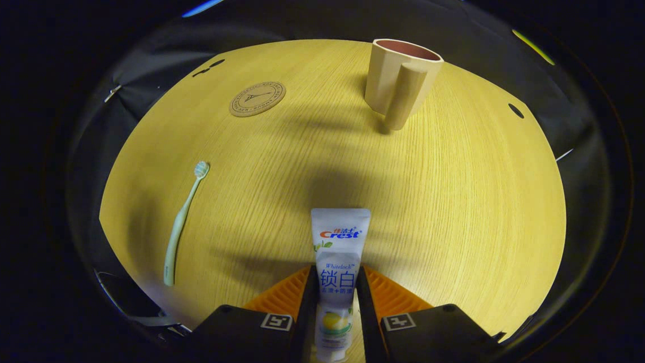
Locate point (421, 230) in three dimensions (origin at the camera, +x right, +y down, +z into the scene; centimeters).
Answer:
(9.2, 5.2, 14.5)

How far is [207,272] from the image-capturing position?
0.467ft

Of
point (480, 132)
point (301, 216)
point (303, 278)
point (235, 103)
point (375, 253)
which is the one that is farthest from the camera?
point (235, 103)

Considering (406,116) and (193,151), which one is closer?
(406,116)

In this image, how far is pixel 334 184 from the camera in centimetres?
17.4

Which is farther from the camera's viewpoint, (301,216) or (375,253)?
(301,216)

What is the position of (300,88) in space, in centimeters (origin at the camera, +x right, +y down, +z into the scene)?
(-3.7, -16.6, 25.1)

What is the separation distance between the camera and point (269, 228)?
0.526 ft

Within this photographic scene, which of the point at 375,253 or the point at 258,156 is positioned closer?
the point at 375,253

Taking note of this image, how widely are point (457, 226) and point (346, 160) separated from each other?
0.463ft

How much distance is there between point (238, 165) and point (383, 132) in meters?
0.17

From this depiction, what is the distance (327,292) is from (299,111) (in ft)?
0.75

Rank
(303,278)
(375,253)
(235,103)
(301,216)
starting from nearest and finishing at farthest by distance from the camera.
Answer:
(303,278), (375,253), (301,216), (235,103)

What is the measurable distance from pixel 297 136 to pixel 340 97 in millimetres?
97

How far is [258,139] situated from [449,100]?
30.7 cm

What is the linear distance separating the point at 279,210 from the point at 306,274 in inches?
2.86

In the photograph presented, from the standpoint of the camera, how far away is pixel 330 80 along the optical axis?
255 millimetres

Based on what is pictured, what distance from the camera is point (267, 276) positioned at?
0.14m

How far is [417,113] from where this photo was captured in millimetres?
209

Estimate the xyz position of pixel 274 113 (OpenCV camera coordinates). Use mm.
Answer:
(-66, -105, 227)

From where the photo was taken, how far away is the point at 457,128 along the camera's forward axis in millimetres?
194

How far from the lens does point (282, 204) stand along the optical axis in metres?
0.17

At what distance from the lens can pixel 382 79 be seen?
0.531 feet
